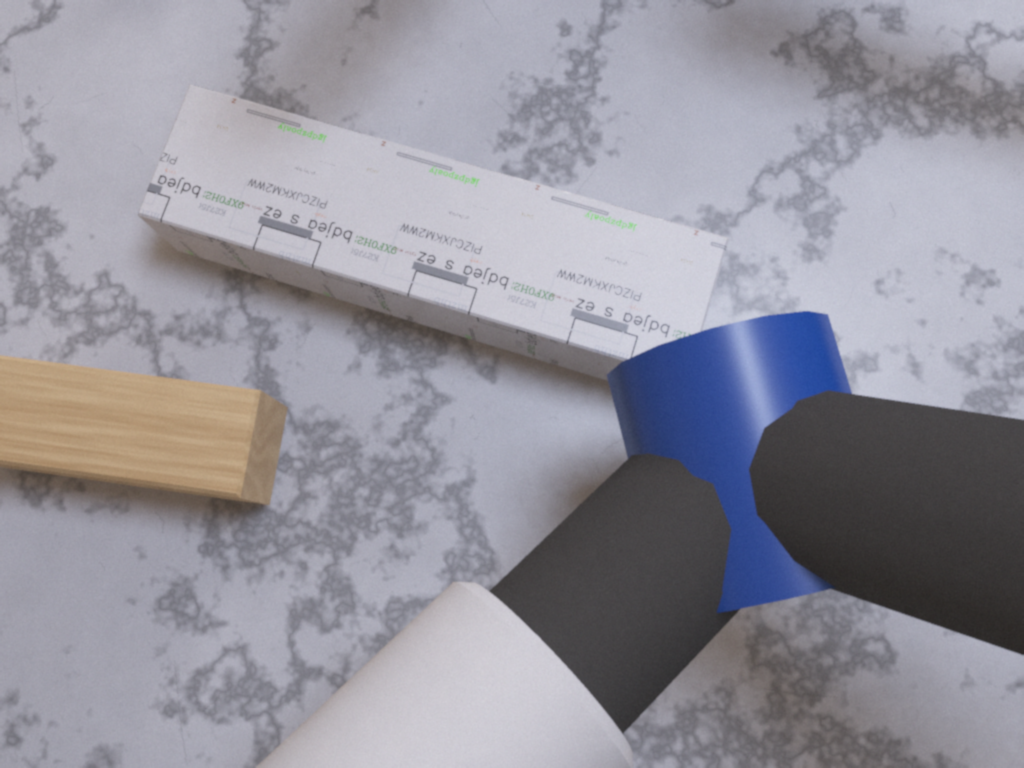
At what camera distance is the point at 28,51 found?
0.371 m

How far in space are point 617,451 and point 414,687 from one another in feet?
0.495

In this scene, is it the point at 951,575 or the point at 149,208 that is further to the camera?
the point at 149,208

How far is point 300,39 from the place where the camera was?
0.368 meters

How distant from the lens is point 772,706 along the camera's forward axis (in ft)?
1.042

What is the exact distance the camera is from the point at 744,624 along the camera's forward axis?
0.323 m

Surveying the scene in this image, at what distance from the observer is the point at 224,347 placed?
13.65 inches

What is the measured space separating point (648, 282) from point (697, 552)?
11.4 centimetres

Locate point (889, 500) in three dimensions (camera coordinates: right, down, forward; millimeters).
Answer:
(73, 22, 189)

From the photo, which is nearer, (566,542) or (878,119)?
(566,542)

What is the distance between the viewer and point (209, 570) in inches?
13.08

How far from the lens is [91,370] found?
0.310 m

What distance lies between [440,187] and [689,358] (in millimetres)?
124

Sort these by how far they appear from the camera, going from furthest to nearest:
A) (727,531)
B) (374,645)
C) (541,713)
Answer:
(374,645)
(727,531)
(541,713)

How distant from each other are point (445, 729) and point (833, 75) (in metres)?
0.276

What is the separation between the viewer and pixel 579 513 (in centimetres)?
23.1

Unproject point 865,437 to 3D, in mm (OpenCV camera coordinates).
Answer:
(72, 11, 200)
